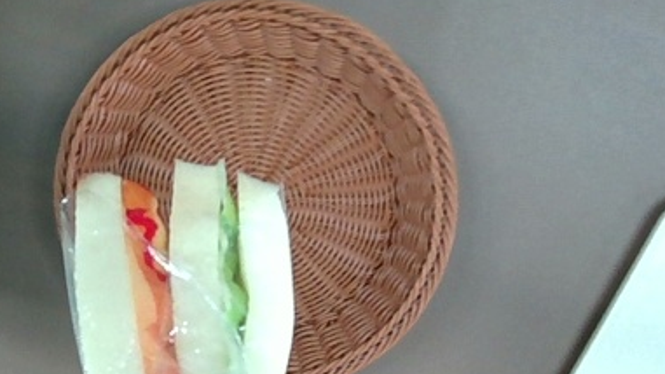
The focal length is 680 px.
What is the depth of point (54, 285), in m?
0.591
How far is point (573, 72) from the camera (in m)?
0.492
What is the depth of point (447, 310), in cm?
55.9
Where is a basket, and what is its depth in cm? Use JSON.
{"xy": [276, 86], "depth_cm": 50.3}
